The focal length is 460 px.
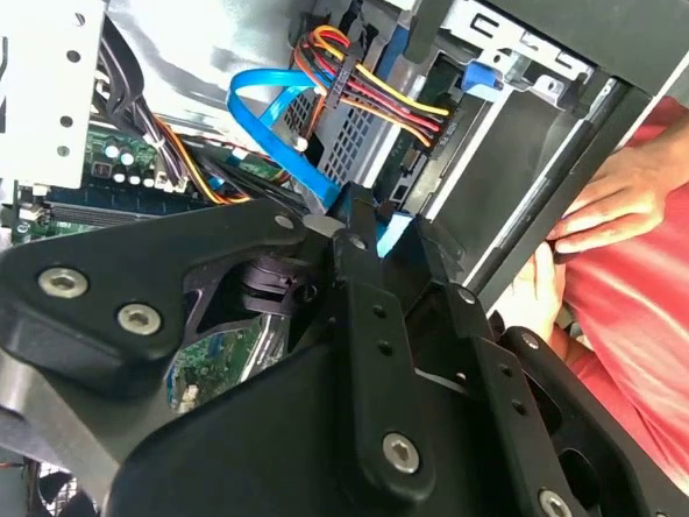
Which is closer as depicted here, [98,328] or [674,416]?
[98,328]

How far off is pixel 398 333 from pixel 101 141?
0.28 m

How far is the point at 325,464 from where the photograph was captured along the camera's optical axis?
0.07m

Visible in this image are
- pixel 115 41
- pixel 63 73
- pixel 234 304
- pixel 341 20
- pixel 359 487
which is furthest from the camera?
pixel 341 20

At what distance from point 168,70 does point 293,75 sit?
0.443 ft

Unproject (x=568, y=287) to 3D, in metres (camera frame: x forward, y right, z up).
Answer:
(0.758, 0.372, -0.047)

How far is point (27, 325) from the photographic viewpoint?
6.2cm

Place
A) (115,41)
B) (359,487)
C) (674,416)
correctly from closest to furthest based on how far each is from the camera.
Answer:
(359,487) < (115,41) < (674,416)

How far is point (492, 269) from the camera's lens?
25.5cm

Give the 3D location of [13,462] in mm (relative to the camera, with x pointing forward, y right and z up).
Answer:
(329, -234, -145)

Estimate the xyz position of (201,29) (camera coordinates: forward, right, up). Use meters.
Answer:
(0.284, -0.088, 0.142)

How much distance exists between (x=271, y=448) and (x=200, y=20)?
28.7cm

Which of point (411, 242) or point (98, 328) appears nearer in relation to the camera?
point (98, 328)

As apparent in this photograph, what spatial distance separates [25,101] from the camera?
0.434ft

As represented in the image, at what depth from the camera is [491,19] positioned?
0.524ft

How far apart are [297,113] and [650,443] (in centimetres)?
73.4

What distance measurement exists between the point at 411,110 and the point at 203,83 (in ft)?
0.58

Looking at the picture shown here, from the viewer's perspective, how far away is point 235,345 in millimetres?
391

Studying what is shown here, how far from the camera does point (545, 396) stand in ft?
0.35

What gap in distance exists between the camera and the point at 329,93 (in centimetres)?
18.3

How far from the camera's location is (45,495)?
321 millimetres

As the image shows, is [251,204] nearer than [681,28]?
Yes

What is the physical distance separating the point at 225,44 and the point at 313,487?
11.65 inches
